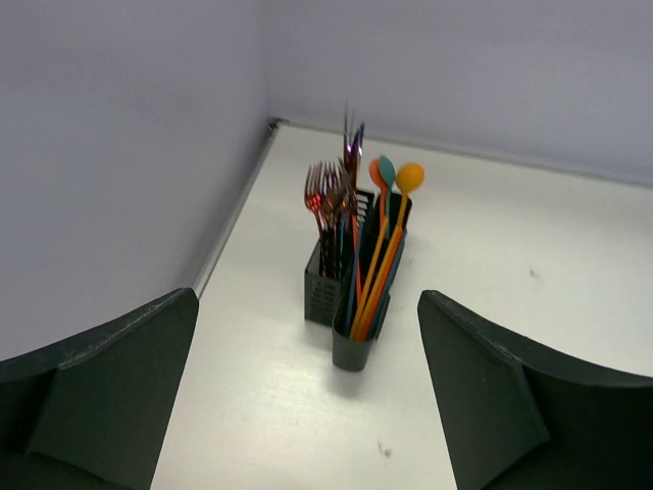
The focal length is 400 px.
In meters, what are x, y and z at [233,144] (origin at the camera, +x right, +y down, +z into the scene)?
(-0.157, -0.188, 0.702)

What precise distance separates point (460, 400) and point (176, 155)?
509 mm

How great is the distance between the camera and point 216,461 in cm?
44.3

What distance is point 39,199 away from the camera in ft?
1.10

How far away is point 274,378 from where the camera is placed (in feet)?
1.65

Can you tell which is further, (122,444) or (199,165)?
(199,165)

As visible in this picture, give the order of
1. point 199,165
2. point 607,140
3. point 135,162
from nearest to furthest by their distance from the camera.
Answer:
point 135,162
point 199,165
point 607,140

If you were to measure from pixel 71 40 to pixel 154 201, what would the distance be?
20.4 centimetres

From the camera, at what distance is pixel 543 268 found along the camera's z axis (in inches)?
24.14

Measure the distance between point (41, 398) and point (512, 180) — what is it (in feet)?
2.60

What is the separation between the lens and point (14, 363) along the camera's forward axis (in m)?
0.08

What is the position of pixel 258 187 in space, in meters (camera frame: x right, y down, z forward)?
(-0.113, -0.113, 0.708)

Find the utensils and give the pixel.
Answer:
(359,218)

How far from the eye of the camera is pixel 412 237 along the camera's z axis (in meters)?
0.65

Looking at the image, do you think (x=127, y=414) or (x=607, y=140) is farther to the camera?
(x=607, y=140)

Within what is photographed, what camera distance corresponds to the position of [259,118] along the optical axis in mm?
804

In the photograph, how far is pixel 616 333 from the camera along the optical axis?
550mm

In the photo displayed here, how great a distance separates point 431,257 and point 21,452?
0.60 m
